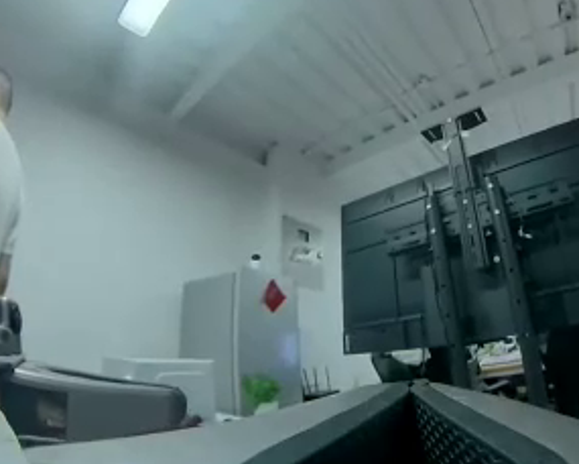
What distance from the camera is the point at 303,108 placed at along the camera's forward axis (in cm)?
278.3

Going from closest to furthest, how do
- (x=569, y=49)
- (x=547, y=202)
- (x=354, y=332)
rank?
(x=547, y=202) → (x=354, y=332) → (x=569, y=49)

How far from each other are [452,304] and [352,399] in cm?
90.4

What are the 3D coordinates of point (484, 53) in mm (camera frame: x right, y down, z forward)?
(1438, -1475, 1892)

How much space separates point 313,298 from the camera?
9.368 ft

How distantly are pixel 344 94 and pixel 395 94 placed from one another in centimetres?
45.4

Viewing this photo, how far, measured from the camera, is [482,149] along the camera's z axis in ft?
9.66

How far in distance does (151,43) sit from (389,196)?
7.019 ft

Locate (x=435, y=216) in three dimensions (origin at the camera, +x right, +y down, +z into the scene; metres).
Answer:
(0.500, -0.054, 0.982)

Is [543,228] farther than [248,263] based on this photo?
No

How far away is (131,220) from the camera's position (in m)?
2.33

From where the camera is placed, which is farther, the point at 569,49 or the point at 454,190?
the point at 569,49

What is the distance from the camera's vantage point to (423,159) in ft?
10.75

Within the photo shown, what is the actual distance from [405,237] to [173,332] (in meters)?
1.84

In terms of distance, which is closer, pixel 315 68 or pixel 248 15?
pixel 248 15

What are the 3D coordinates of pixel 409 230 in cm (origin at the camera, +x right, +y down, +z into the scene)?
(44.5, -0.3, 110.1)

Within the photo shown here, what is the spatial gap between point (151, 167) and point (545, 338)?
9.929 feet

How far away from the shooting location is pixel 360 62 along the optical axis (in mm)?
2232

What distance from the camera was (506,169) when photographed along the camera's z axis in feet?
3.05

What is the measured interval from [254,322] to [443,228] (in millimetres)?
1315

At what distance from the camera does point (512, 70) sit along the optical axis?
1.95 meters

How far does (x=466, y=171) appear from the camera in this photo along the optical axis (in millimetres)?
963

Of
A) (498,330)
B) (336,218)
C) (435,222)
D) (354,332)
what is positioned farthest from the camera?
(336,218)
